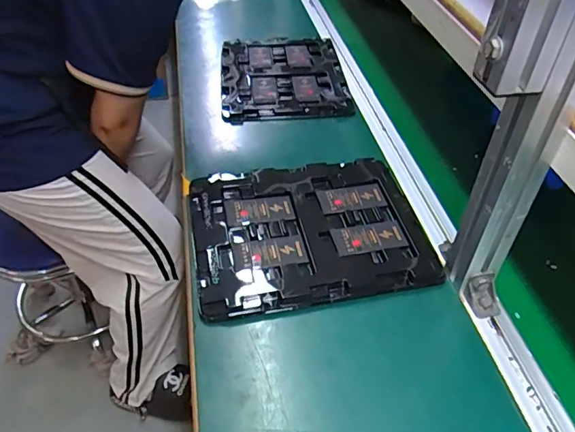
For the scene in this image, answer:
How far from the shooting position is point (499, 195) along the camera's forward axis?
0.452 metres

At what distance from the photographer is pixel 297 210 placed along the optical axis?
630 mm

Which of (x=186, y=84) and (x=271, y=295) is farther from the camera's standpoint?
(x=186, y=84)

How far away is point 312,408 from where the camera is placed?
1.491ft

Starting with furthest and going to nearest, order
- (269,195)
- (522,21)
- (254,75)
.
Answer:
(254,75) → (269,195) → (522,21)

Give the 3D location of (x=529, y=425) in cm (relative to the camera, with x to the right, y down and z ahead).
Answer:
(22.7, 19.6, 45.2)

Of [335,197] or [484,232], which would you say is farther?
[335,197]

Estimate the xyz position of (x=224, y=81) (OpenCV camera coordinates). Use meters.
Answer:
(-0.111, -0.238, 0.856)

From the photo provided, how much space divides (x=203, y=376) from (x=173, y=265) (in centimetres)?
49.7

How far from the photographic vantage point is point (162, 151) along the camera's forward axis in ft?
3.808

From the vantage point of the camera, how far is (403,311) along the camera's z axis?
529 mm

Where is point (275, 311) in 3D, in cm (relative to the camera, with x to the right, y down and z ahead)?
(-1.3, 10.5, 52.9)

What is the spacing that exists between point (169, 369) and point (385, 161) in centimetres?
74.5

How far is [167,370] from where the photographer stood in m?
1.160

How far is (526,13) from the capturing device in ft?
1.094

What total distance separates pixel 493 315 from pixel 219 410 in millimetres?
310

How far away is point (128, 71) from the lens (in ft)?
3.146

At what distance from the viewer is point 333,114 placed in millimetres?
803

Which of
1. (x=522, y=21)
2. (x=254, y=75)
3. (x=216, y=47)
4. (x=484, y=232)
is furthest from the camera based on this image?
(x=216, y=47)

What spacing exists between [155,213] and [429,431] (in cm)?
61.0

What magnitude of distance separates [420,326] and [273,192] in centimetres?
25.3

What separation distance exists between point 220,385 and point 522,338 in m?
0.323

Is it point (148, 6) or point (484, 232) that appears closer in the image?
point (484, 232)
